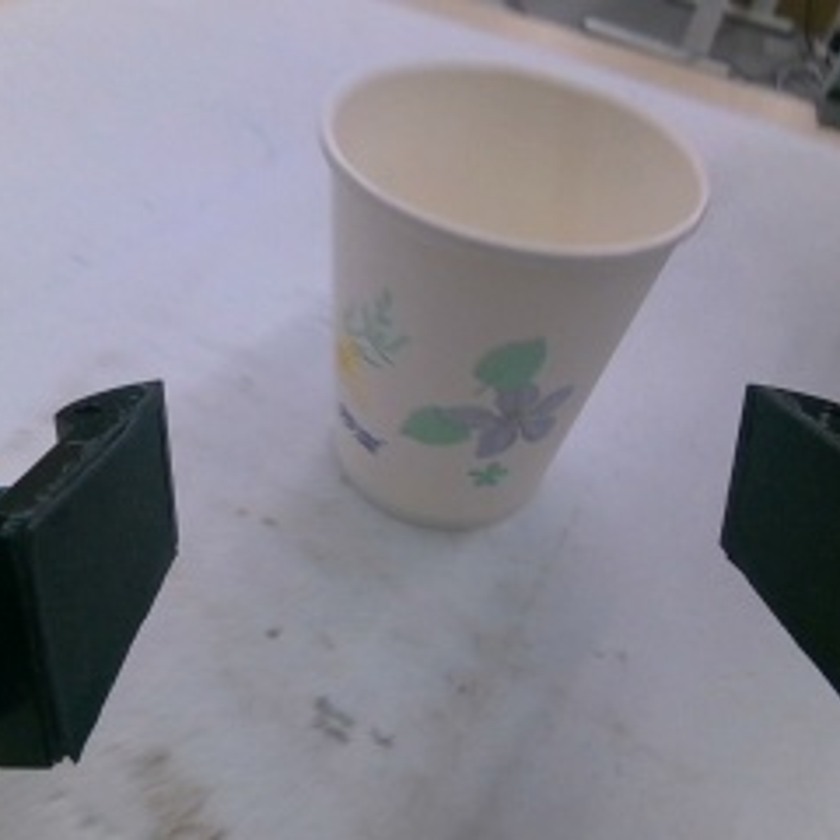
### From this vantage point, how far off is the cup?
~16.6 cm

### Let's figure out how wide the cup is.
~5.7 cm

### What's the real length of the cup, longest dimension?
~9.2 cm

